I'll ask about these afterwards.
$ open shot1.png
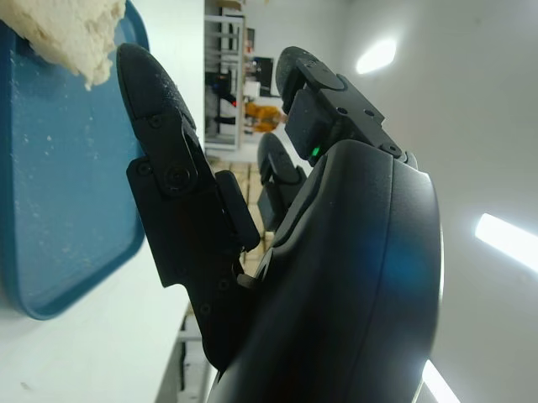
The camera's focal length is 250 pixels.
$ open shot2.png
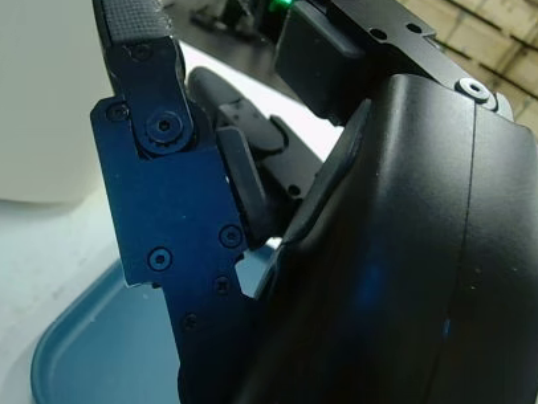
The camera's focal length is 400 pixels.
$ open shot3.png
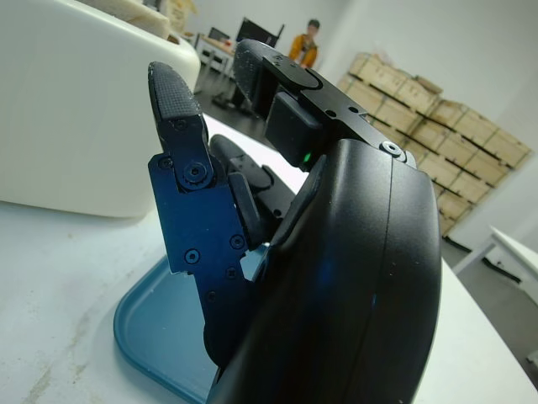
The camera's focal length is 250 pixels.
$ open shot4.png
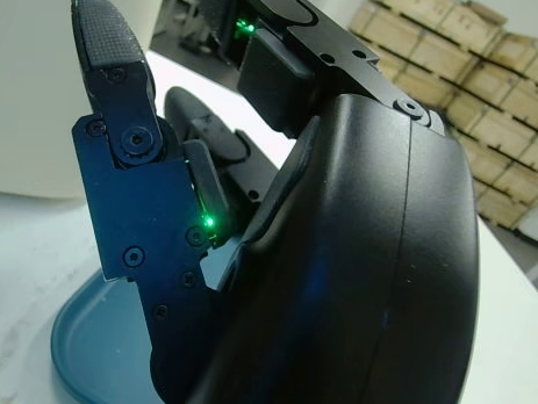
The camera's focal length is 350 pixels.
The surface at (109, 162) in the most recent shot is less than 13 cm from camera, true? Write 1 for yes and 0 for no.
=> 1
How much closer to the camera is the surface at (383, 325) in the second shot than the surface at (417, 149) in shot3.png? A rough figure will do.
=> 272 cm.
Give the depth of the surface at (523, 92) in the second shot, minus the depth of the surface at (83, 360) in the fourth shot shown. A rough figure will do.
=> 252 cm.
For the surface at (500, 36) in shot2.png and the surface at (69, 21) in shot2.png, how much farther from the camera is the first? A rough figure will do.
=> 244 cm.
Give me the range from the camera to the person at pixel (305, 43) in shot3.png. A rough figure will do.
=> 310 cm.
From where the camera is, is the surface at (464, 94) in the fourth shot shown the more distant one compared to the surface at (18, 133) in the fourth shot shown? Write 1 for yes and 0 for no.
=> 1
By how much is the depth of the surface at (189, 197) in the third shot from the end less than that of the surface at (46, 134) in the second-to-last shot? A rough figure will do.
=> 10 cm.
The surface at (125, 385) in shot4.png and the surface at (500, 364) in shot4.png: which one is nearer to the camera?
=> The surface at (125, 385) in shot4.png.
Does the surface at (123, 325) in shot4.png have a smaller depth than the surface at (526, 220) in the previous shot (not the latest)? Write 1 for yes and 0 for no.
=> 1
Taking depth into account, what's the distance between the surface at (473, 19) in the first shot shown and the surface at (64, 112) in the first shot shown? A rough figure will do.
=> 323 cm.
